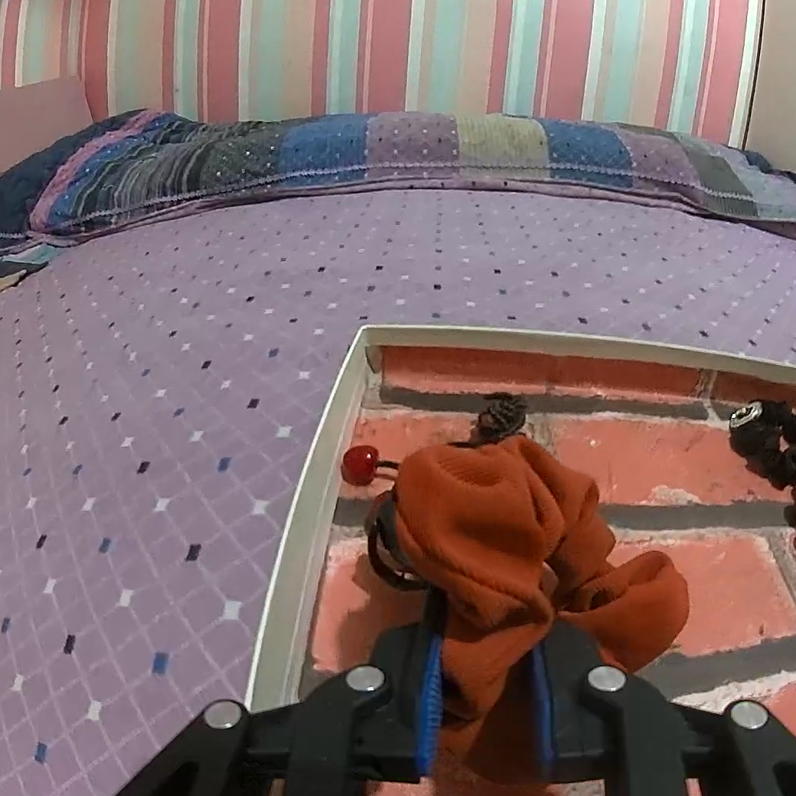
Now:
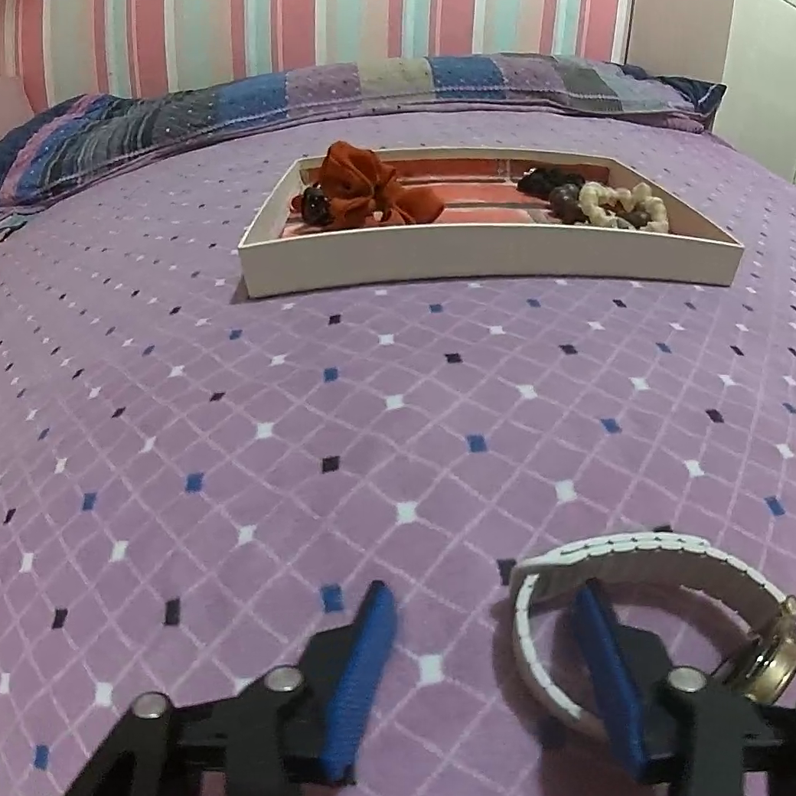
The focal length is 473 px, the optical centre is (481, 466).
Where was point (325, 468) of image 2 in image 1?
out of view
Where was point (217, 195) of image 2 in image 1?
[235, 343]
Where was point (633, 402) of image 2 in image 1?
out of view
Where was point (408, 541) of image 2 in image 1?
out of view
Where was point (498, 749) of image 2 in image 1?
out of view
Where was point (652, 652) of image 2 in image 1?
on the gripper
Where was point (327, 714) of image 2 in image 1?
on the gripper
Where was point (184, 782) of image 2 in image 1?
on the gripper
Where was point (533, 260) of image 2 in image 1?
out of view
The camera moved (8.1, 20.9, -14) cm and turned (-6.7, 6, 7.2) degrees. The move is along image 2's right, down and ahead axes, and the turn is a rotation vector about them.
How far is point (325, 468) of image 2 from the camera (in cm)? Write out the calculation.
Match in image 1: out of view, so can't triangulate
Depth by eye: about 15.8 cm
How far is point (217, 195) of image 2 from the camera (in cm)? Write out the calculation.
Match in image 1: (235, 343)
Lens distortion: too large to triangulate
Depth by eye: about 40.3 cm
